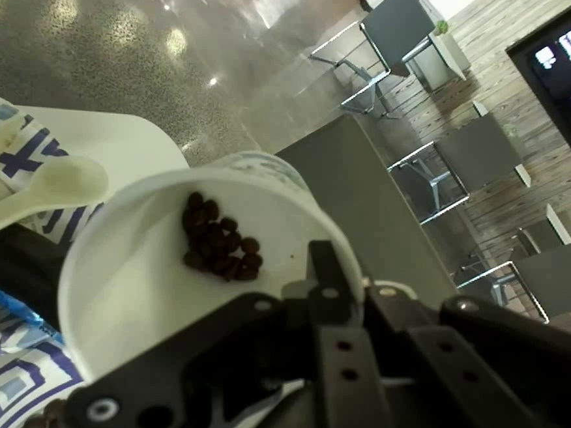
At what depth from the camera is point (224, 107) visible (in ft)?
7.161

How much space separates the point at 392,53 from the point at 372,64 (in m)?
0.730

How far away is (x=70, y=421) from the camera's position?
77 mm

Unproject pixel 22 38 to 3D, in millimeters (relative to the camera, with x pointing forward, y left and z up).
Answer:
(1388, 793, 530)

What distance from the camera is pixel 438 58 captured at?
160.25 inches

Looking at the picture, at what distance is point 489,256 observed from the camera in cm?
482.6

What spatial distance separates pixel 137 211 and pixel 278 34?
3.351 m

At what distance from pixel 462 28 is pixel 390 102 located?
2.854 ft

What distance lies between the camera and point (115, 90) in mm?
1612

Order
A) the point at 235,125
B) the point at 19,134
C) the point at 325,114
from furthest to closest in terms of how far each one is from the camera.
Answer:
1. the point at 325,114
2. the point at 235,125
3. the point at 19,134

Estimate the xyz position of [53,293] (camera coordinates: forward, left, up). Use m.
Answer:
(0.213, 0.108, -0.037)

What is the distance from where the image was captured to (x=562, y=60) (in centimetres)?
425.0

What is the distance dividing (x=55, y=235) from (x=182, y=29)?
2.161 m

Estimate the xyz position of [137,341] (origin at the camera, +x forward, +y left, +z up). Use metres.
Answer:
(0.179, 0.057, -0.049)

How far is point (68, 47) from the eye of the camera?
152.6 cm

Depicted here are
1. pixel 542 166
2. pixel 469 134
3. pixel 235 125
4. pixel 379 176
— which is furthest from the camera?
pixel 542 166

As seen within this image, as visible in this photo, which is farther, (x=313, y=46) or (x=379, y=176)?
(x=313, y=46)

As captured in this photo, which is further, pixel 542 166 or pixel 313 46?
pixel 542 166

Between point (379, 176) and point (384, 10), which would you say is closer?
point (379, 176)

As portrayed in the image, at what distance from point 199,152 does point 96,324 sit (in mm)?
1719

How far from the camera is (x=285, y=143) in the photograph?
2.521m

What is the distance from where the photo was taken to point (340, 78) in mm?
3925

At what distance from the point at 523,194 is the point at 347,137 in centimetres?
446.7
